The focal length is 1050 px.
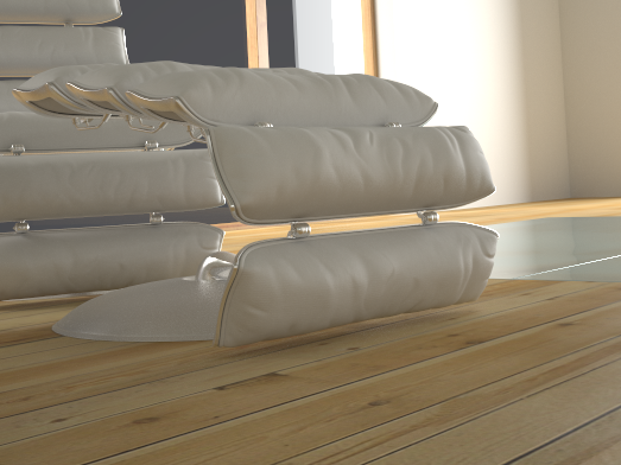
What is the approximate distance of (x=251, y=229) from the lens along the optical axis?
497 centimetres

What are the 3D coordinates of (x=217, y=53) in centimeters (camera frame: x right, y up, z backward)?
(-44, 84, -492)

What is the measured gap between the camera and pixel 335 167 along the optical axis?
1435mm

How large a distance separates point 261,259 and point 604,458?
2.04 feet

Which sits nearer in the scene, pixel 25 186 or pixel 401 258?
pixel 401 258

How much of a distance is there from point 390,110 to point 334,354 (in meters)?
0.50

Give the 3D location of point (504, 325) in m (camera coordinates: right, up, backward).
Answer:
(0.28, -0.13, -1.55)

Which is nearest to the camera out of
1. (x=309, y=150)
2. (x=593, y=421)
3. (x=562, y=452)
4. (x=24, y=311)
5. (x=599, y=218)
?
(x=562, y=452)

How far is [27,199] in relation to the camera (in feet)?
6.68

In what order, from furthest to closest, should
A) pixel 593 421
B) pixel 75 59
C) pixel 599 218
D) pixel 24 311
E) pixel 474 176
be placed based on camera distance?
pixel 599 218 > pixel 75 59 > pixel 24 311 > pixel 474 176 > pixel 593 421

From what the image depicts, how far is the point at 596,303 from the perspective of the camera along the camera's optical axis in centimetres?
175

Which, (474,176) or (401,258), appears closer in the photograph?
(401,258)

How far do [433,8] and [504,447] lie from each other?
5486mm

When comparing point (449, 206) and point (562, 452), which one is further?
point (449, 206)

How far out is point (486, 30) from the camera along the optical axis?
260 inches

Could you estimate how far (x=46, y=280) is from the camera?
82.4 inches

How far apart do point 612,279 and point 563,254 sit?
0.64m

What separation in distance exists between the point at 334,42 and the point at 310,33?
204 mm

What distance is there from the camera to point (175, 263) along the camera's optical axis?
86.8 inches

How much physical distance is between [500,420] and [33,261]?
1314 millimetres

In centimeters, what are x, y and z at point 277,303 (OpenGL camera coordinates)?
(-4, -9, -137)

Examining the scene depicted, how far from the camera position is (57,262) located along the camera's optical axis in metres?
2.09

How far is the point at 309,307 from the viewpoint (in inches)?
55.4
